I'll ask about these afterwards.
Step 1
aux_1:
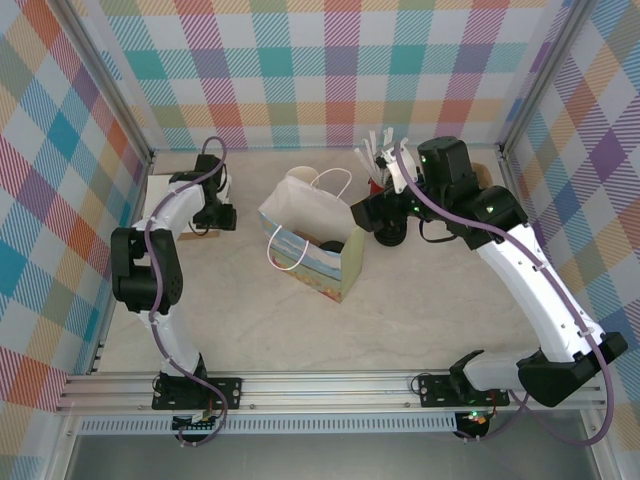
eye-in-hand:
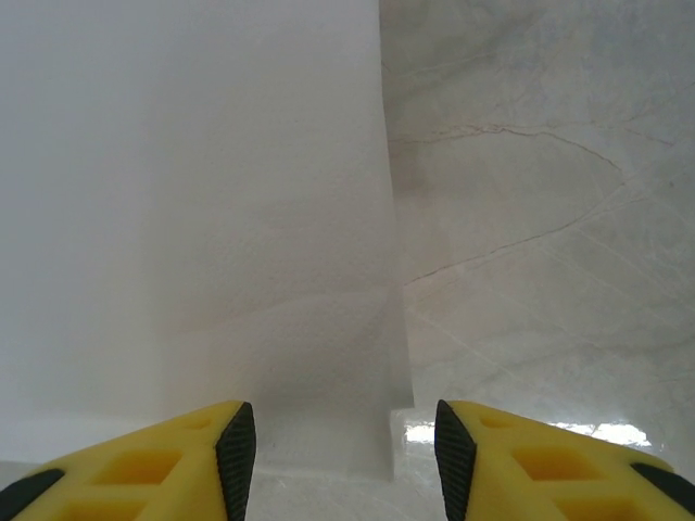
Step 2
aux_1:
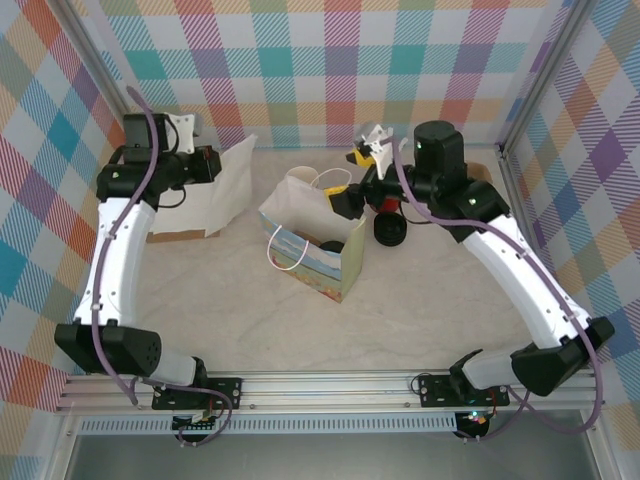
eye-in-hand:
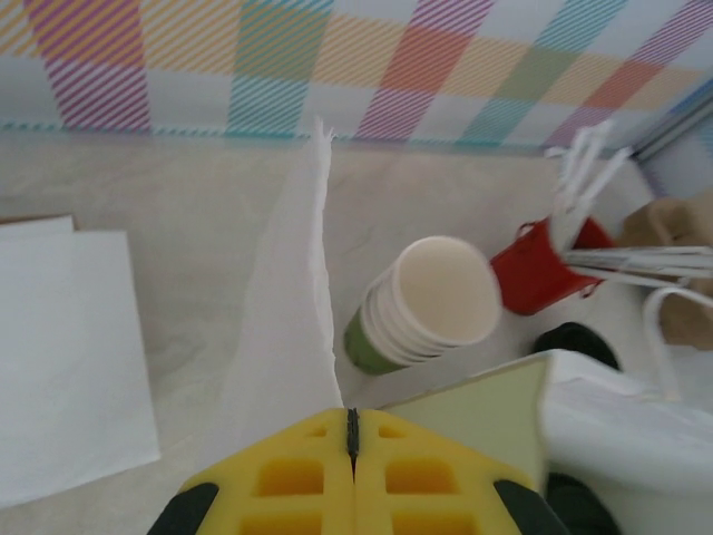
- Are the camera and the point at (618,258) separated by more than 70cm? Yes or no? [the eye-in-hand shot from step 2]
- No.
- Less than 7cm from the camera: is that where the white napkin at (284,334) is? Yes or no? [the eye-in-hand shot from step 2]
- No.
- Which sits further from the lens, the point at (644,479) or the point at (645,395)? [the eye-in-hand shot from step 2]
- Looks like the point at (644,479).
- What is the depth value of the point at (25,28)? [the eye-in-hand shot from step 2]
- Maybe 37.8cm.
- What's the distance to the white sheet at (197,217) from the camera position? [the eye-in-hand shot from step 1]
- Roughly 15.9cm.
